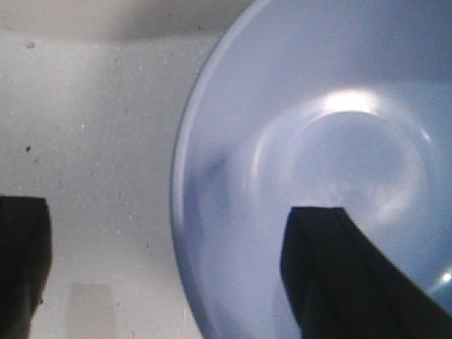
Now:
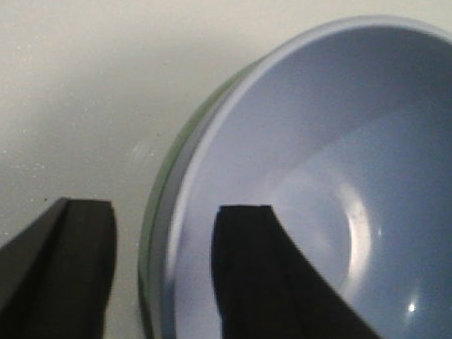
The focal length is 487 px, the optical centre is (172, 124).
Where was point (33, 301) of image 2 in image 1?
on the gripper
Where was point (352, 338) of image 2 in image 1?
on the gripper
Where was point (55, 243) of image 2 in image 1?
on the gripper
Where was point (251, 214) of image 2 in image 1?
on the gripper
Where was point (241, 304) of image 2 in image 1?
on the gripper
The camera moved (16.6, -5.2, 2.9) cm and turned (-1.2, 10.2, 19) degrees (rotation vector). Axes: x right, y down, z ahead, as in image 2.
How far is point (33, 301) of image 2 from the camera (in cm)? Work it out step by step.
Same point in image 1: it moves with the camera, so can't triangulate
Estimated depth ≈ 7.9 cm
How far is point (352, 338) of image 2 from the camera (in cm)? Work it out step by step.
Same point in image 1: it moves with the camera, so can't triangulate
Estimated depth ≈ 7.3 cm
